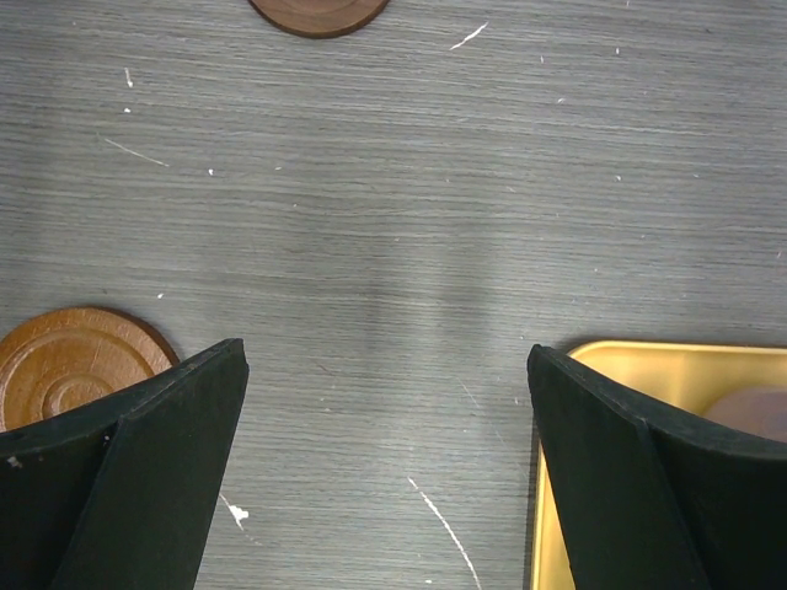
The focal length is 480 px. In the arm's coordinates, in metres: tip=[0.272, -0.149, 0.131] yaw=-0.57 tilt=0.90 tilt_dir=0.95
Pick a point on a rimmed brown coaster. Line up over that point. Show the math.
Rimmed brown coaster: pixel (67, 357)
Spot straight below the gripper: (376, 331)
Gap right in the image ≈ -0.164 m
Gap up in the image ≈ -0.014 m
Image right, in the arm's axes = (cos(yaw), sin(yaw)) = (cos(-0.57), sin(-0.57)) = (0.842, -0.540)
Image up, in the arm's axes = (-sin(yaw), cos(yaw)) = (0.540, 0.842)
Move = gap right · image right + gap up · image up = -0.164 · (0.842, -0.540) + (-0.014) · (0.540, 0.842) = (-0.146, 0.077) m
Goal = tip + move = (0.272, -0.149) + (-0.146, 0.077) = (0.126, -0.072) m
Distance to move = √((-0.146)² + 0.077²) = 0.165 m
Lined up before moving (within 0.02 m)? 0.165 ≥ 0.02, so no
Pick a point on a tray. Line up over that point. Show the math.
Tray: pixel (686, 375)
Spot straight below the gripper: (376, 331)
Gap right in the image ≈ 0.173 m
Gap up in the image ≈ -0.024 m
Image right, in the arm's axes = (cos(yaw), sin(yaw)) = (cos(-0.57), sin(-0.57)) = (0.842, -0.540)
Image up, in the arm's axes = (-sin(yaw), cos(yaw)) = (0.540, 0.842)
Move = gap right · image right + gap up · image up = 0.173 · (0.842, -0.540) + (-0.024) · (0.540, 0.842) = (0.133, -0.114) m
Goal = tip + move = (0.272, -0.149) + (0.133, -0.114) = (0.405, -0.263) m
Distance to move = √(0.133² + (-0.114)²) = 0.175 m
Lined up before moving (within 0.02 m)? 0.175 ≥ 0.02, so no
